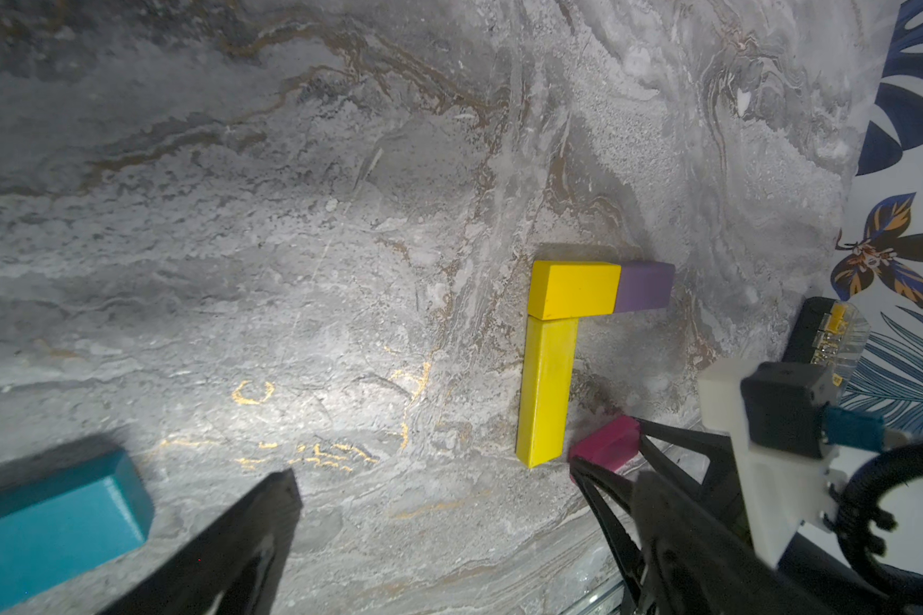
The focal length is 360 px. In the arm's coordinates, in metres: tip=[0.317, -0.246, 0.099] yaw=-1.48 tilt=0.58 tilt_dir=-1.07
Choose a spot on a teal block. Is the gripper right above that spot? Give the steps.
Teal block: pixel (46, 520)
Going straight down, the gripper lands at: (369, 367)
Gap right in the picture: about -0.106 m
Gap up in the picture: about -0.018 m
Picture right, in the arm's axes = (cos(yaw), sin(yaw)) = (cos(-1.48), sin(-1.48)) = (0.091, -0.996)
Picture up, in the arm's axes = (-sin(yaw), cos(yaw)) = (0.996, 0.091)
Move = gap right * picture right + gap up * picture up = -0.106 * (0.091, -0.996) + (-0.018) * (0.996, 0.091) = (-0.028, 0.104) m
Goal = tip + move = (0.317, -0.246) + (-0.028, 0.104) = (0.289, -0.142) m
Distance to move = sqrt((-0.028)^2 + 0.104^2) = 0.108 m
Lined up (within 0.02 m)? 0.108 >= 0.02, so no
